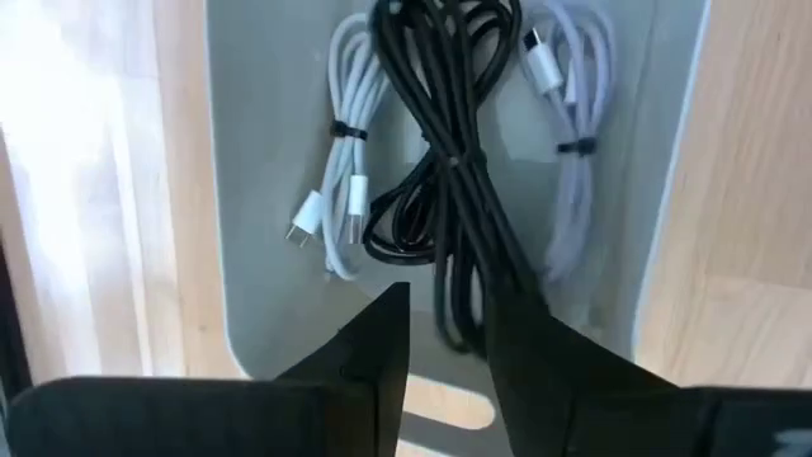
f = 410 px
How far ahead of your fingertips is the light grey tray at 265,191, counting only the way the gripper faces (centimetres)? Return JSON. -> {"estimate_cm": 5.6}
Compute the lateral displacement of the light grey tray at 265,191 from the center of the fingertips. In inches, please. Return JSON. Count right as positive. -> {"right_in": -2.6}
